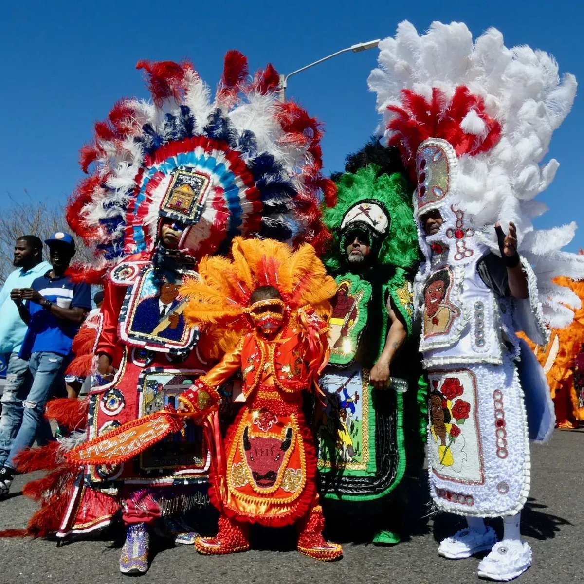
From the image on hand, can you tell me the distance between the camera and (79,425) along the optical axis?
3.66 metres

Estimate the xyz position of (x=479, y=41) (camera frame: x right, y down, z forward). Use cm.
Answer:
(109, -145, 347)

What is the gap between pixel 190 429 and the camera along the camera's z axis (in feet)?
11.3

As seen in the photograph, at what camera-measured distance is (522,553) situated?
3.15 metres

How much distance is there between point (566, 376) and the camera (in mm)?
9641

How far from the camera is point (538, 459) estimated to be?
22.6ft

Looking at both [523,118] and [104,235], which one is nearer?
[523,118]

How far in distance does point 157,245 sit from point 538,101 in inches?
90.1

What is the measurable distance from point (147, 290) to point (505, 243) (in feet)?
6.49

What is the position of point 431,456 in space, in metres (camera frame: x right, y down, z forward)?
(0.80, 0.94, 3.42)

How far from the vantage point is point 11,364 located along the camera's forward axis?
4.74 meters

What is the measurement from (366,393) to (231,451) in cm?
86

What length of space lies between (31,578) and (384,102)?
11.1ft

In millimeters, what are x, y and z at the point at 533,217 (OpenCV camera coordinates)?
(1345, -417, 3340)

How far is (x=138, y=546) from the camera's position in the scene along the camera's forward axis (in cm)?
316

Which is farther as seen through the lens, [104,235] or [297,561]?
[104,235]

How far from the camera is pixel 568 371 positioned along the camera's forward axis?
9.68 m

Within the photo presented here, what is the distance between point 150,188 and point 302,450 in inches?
71.3

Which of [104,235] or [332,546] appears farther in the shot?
[104,235]

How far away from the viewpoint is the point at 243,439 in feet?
10.9

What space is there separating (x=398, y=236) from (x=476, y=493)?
1581 mm
